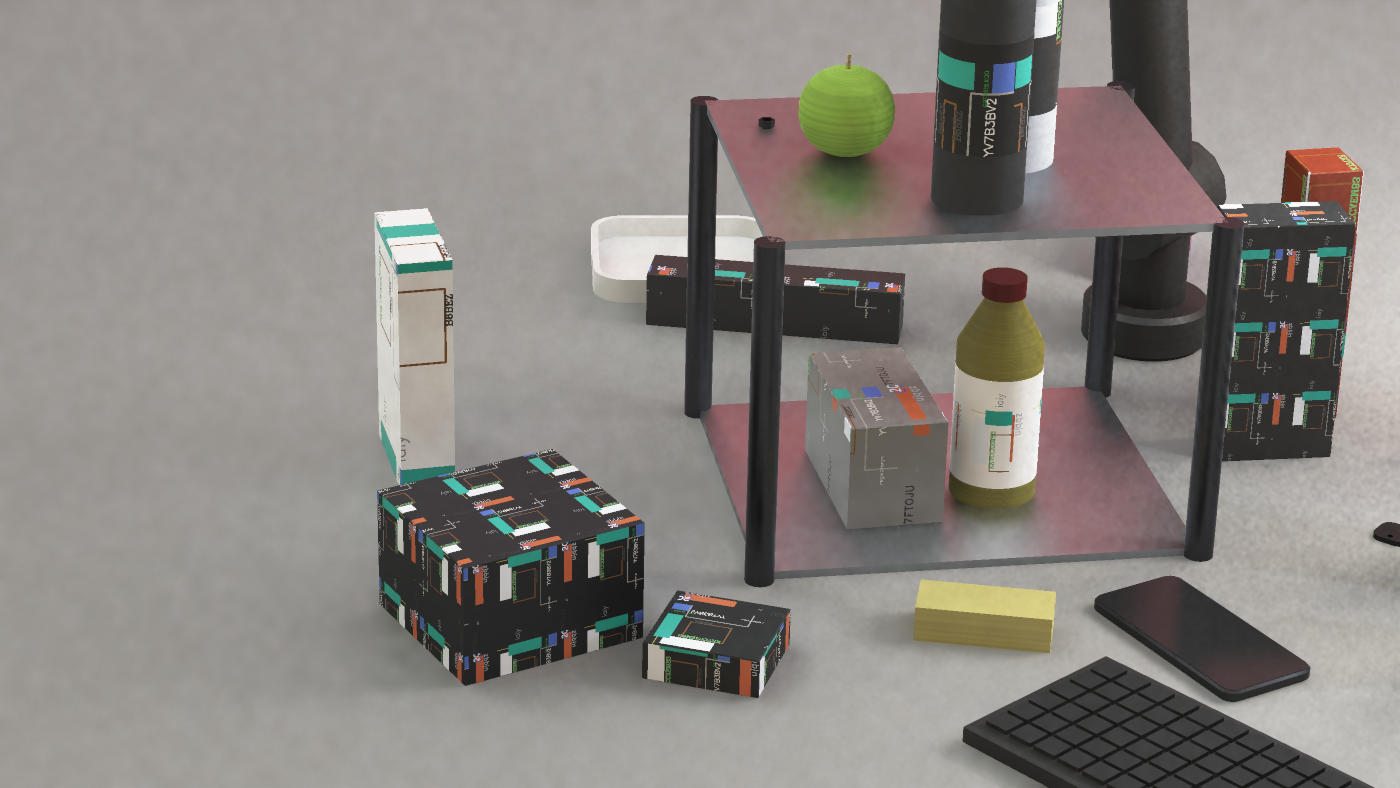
What distance is the box at (876, 438) from the camera at? Report lengths in m.
Answer:
2.25 metres
Is point (1039, 568) nearer than 0.91 metres to the camera or not? Write 1 for yes and 0 for no.
Answer:
0
If I'm looking through this camera, how far away is point (1210, 520)? Report lengths in m.
Answer:
2.25 metres
i need the depth for point (1065, 735)
Report lengths in m.
Answer:
2.02 metres
Please report the distance between the lens and point (1263, 488). Report lengths in m.
Answer:
2.36 metres
